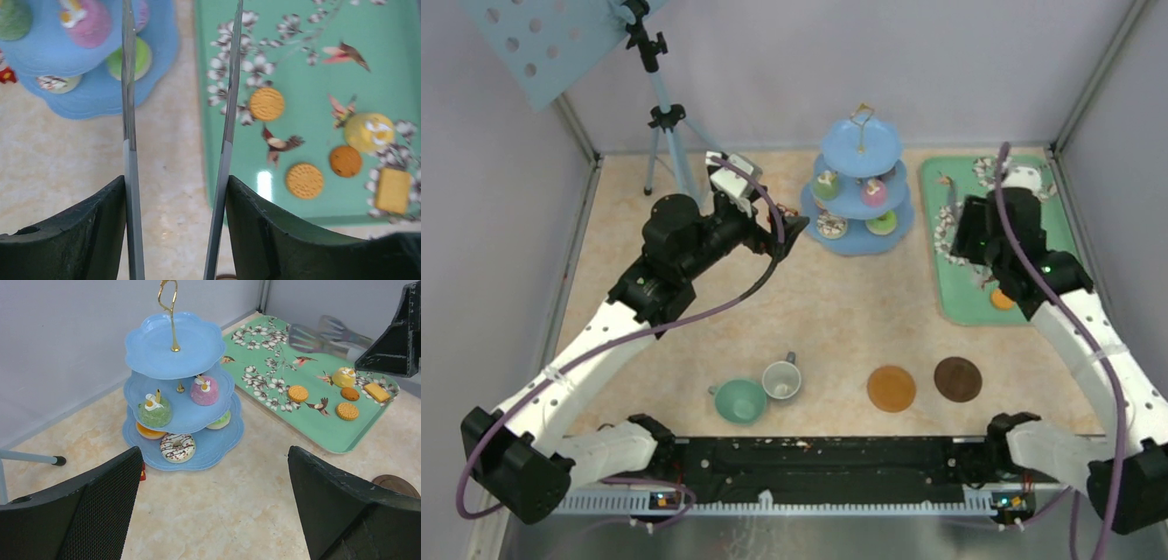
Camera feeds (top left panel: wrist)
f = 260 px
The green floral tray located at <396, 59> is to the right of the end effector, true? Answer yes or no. yes
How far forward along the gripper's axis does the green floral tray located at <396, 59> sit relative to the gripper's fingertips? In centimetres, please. ~24.4 centimetres
